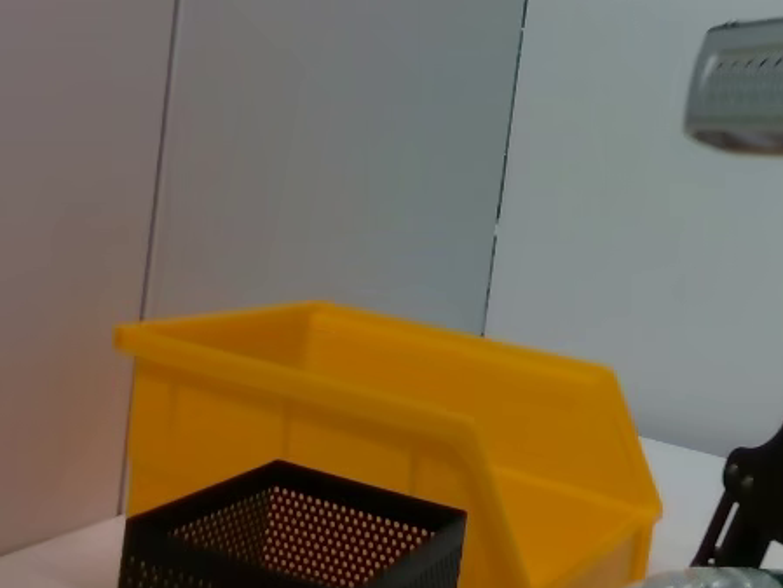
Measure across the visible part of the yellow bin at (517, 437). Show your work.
Physical span ≈ 24.0 cm
Edges: (134, 392), (659, 516)
Span in the image = √((659 - 134)² + (516 - 392)²) = 539 px
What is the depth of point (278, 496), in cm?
34.9
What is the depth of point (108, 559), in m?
0.510
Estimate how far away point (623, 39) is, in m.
0.896
